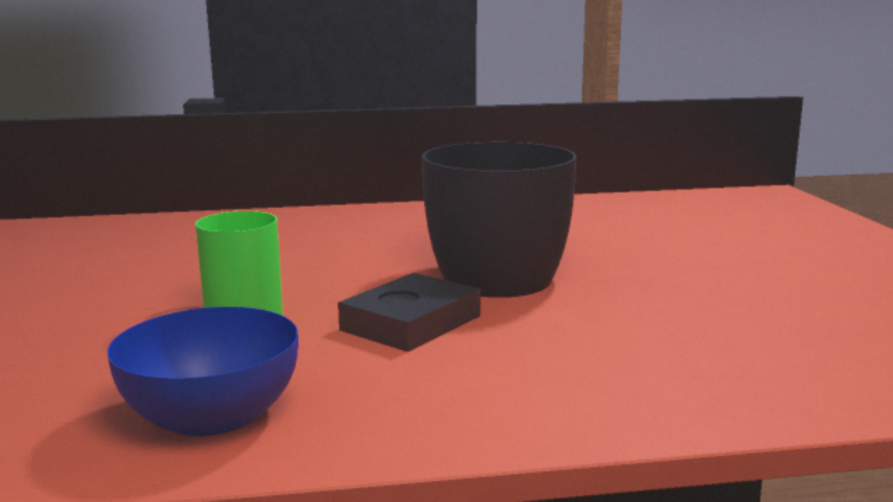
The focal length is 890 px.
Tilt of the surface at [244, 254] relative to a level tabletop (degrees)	90
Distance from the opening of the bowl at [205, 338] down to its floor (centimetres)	7
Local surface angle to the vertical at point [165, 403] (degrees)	14
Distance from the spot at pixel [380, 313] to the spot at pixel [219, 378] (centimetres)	27
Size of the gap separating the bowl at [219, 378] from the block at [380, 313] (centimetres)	14
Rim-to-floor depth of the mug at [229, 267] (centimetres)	12
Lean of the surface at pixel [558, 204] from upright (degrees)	3
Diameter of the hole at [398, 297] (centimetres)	5
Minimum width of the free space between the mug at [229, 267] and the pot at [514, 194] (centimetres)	20
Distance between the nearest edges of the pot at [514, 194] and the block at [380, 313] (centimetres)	4
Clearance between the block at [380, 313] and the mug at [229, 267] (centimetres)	8
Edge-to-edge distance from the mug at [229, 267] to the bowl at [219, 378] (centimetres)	12
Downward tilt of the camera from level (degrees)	17
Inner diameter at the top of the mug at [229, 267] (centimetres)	9
